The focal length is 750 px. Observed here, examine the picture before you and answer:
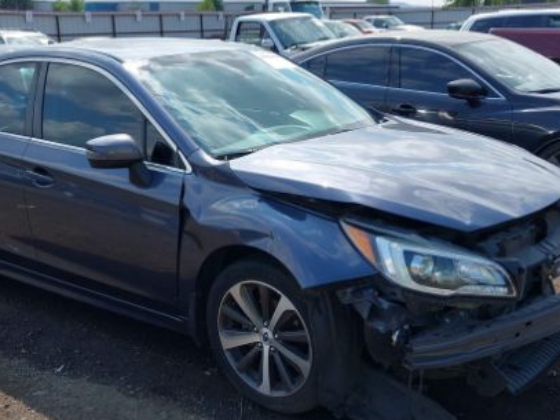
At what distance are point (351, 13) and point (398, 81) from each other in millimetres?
33830

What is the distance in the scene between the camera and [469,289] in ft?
10.4

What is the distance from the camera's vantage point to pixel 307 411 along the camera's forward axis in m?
3.52

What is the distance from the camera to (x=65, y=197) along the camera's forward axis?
14.1 feet

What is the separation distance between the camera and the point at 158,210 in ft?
12.7

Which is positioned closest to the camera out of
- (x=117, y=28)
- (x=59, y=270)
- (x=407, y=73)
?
(x=59, y=270)

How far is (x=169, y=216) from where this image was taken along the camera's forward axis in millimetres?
3825

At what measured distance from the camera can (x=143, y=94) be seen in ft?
13.3

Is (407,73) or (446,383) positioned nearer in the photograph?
(446,383)

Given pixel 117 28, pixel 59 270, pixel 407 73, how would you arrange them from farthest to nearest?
pixel 117 28 → pixel 407 73 → pixel 59 270

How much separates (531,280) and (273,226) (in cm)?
119

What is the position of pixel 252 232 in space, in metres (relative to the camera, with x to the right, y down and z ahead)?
(-0.13, 0.10, 3.48)

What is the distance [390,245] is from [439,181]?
1.77 ft

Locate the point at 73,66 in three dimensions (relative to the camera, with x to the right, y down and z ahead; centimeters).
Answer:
(-123, -86, 446)

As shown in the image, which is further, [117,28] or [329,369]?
[117,28]

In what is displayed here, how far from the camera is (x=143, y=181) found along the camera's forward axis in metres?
3.89

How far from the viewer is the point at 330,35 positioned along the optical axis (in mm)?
16629

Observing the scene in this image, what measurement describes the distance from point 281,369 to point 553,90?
4.75m

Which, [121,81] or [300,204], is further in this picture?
[121,81]

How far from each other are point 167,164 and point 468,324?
171 cm

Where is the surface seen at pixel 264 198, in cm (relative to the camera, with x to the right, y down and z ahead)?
(-7, -5, 355)

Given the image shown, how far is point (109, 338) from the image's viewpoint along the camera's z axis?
4569 millimetres

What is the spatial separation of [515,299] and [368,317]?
641 millimetres
